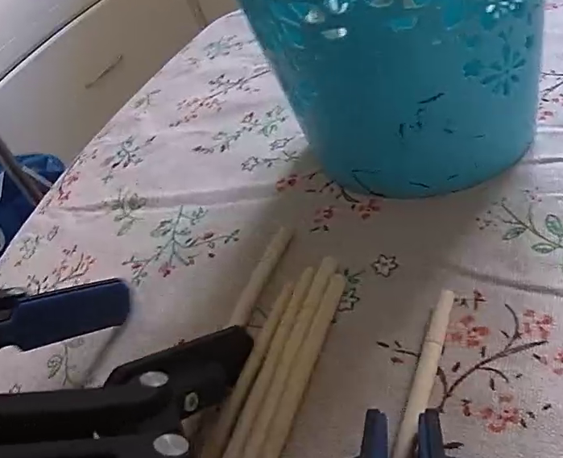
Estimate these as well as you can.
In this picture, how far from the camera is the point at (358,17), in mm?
136 millimetres
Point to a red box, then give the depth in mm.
not in frame
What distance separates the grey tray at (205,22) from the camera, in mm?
no grey tray visible
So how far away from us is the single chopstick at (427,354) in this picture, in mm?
135 millimetres
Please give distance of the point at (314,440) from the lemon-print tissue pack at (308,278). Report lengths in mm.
no lemon-print tissue pack visible
